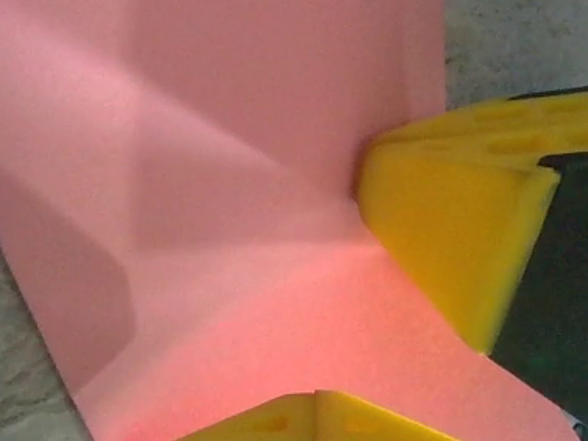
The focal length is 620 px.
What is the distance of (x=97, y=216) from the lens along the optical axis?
90mm

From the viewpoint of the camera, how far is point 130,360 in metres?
0.10

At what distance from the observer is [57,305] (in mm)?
90

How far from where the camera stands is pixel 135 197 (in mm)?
93

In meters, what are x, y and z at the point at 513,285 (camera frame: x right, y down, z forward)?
(0.035, 0.010, 0.099)

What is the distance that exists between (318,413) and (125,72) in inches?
2.11

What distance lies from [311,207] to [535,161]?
4.3 centimetres

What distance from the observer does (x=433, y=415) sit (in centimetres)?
17.6

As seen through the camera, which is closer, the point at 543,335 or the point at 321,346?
the point at 543,335

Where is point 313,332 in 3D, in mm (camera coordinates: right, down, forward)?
(4, 24, 132)

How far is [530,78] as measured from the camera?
0.522ft

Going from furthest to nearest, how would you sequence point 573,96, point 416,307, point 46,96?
point 416,307 → point 573,96 → point 46,96

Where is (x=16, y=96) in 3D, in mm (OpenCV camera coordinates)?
(-35, -16, 77)

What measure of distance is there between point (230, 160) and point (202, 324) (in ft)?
0.10

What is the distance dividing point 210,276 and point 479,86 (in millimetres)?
80

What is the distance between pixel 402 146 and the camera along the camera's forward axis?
4.53 inches

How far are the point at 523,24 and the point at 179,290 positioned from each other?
106mm

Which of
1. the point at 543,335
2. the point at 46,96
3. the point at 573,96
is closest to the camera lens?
the point at 46,96

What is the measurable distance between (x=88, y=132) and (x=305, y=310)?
6.2 cm

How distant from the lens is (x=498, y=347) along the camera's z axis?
104mm

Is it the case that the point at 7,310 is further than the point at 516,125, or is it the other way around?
the point at 516,125

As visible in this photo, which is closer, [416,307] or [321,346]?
[321,346]

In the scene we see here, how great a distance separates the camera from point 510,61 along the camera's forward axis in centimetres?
15.0
